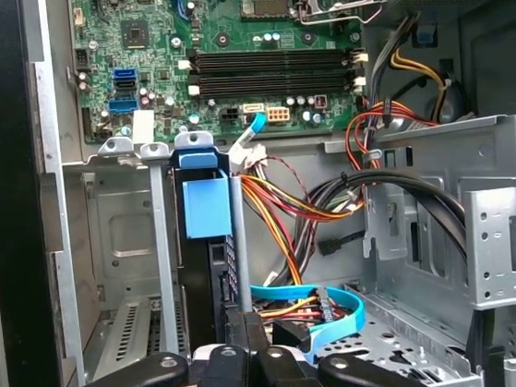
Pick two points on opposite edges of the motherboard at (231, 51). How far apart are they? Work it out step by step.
Real size ≈ 23.2 cm
Edges: (74, 51), (358, 51)
Size in pixels = 358 − 74 = 284 px
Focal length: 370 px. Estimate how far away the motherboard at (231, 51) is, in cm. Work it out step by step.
Distance = focal length × real size / size in pixels = 370 × 23.2 / 284 = 30.2 cm
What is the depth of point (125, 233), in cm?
31.2
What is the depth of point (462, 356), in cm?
20.0
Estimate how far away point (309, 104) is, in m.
0.311
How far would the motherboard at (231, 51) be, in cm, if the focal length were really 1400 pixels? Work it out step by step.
Distance = focal length × real size / size in pixels = 1400 × 23.2 / 284 = 114.4 cm
